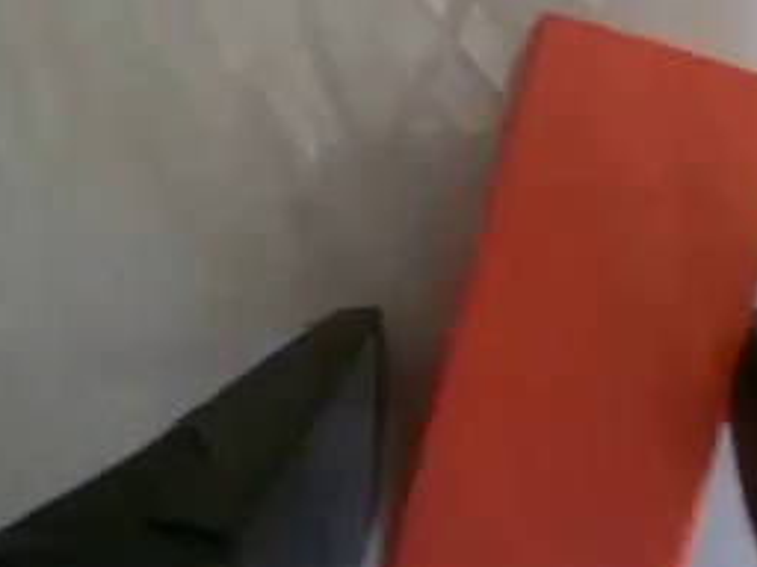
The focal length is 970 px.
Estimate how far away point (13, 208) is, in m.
0.11
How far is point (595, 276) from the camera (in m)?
0.10
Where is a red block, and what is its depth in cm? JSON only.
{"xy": [649, 134], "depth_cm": 9.6}
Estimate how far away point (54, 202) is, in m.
0.11
